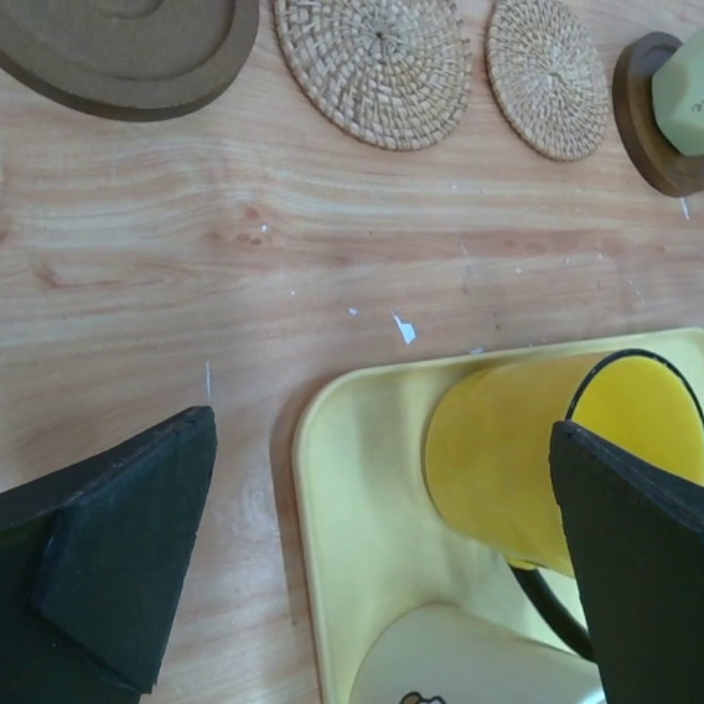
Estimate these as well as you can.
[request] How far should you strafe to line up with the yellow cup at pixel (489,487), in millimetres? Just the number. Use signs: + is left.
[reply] -41
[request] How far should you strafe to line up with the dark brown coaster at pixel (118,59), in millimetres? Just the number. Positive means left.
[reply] +96
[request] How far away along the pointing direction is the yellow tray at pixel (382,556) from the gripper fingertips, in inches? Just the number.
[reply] 0.4
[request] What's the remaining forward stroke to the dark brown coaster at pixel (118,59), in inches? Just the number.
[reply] 4.9
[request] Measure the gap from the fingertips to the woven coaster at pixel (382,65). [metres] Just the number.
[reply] 0.192
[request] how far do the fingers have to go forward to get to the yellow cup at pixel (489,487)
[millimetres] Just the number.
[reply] 22
